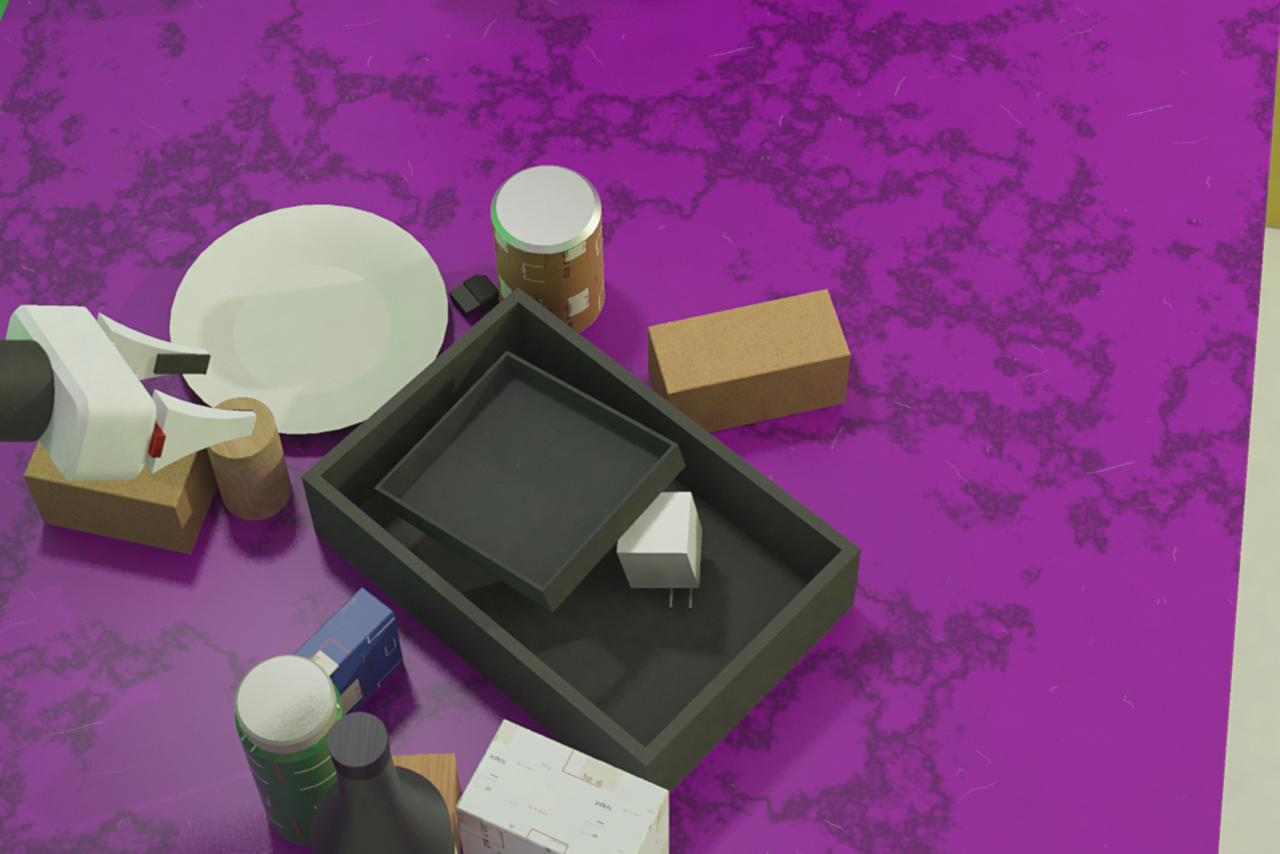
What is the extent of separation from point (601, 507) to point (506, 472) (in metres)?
0.07

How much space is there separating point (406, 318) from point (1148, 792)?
1.964 ft

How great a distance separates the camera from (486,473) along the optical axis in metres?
1.60

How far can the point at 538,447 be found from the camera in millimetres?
1607

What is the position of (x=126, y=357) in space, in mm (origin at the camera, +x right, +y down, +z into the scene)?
(-279, -38, 1345)

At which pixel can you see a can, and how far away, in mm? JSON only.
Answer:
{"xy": [551, 242], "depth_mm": 1637}

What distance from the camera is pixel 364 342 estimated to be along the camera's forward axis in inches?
67.90

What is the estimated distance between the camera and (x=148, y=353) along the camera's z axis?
1.35 metres

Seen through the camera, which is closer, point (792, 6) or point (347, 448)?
point (347, 448)

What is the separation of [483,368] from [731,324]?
0.17 meters

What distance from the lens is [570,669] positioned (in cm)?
159.0

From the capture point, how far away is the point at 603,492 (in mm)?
1571

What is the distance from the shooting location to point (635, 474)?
1574 millimetres

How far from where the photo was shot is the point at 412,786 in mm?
1310

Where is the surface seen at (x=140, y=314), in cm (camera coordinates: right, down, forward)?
(-35.3, -7.9, 174.4)

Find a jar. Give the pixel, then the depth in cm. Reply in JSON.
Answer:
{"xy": [288, 738], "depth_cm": 140.5}

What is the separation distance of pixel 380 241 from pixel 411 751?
0.39 metres

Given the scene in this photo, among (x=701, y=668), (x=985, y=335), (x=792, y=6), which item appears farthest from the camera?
(x=792, y=6)

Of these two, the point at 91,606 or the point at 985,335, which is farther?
the point at 985,335
